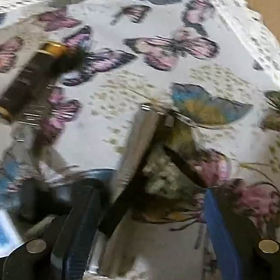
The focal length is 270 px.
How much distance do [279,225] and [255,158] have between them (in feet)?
0.14

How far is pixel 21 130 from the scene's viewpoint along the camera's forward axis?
0.594ft

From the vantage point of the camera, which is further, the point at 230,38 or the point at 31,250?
the point at 230,38

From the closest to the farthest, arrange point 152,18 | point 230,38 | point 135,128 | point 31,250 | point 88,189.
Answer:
point 31,250, point 88,189, point 135,128, point 230,38, point 152,18

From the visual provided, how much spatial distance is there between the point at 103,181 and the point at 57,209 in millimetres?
33

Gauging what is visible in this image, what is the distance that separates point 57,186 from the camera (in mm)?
139

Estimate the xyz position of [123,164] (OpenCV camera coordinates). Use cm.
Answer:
(-0.9, 1.3, 14.5)

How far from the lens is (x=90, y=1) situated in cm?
27.5

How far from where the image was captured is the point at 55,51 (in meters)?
0.20

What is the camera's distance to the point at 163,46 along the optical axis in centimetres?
21.7

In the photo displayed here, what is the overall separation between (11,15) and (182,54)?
21.8 centimetres

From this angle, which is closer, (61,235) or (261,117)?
(61,235)

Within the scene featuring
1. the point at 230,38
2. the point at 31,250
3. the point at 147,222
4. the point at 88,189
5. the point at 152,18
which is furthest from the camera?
the point at 152,18

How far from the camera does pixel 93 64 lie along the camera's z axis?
0.700 ft

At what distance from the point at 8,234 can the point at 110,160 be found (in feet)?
0.25

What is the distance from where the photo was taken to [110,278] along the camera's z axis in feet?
0.40

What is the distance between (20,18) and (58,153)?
0.660 feet

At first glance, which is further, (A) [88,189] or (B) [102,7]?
(B) [102,7]

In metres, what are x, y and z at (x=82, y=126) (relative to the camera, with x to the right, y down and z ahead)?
(-0.038, -0.009, 0.177)

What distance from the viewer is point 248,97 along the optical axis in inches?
6.88

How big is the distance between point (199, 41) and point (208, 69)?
0.04 meters

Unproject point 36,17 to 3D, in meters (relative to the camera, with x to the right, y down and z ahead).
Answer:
(-0.116, -0.135, 0.266)

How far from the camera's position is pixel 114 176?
0.14 m
